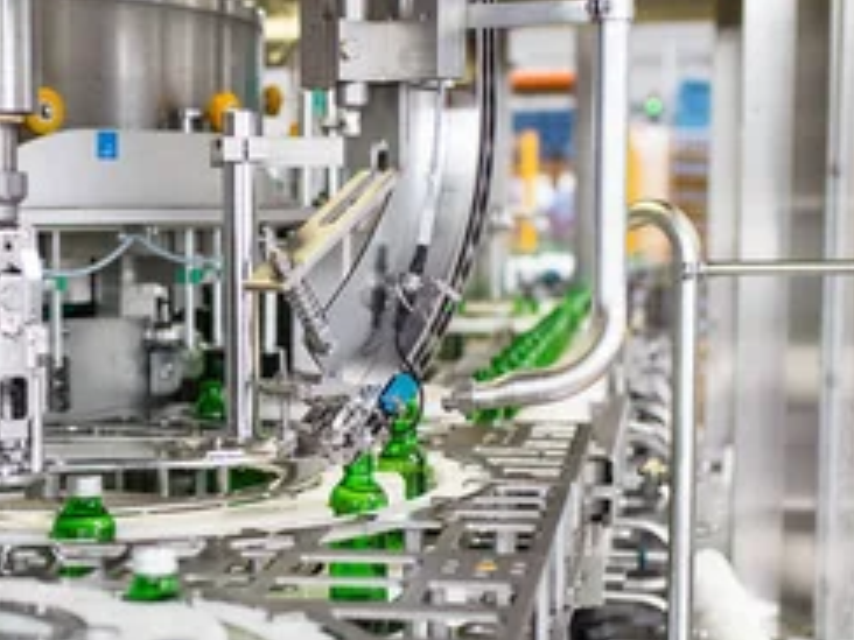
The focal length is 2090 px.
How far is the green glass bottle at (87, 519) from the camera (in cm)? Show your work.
Edge pixels: (81, 473), (81, 577)
True span ≈ 13.4 cm
Apparent span = 577 - 473 = 104 px
Distance = focal length * true span / apparent span = 2090 * 13.4 / 104 = 269.3 cm
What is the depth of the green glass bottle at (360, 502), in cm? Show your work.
Edge pixels: (366, 451), (364, 601)
True span ≈ 21.3 cm
Apparent span = sqrt((366 - 364)^2 + (601 - 451)^2) = 150 px
Distance = focal length * true span / apparent span = 2090 * 21.3 / 150 = 296.8 cm
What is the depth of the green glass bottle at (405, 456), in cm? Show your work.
Edge pixels: (400, 409), (414, 499)
True span ≈ 14.7 cm
Apparent span = sqrt((414 - 400)^2 + (499 - 409)^2) = 91 px
Distance = focal length * true span / apparent span = 2090 * 14.7 / 91 = 337.6 cm
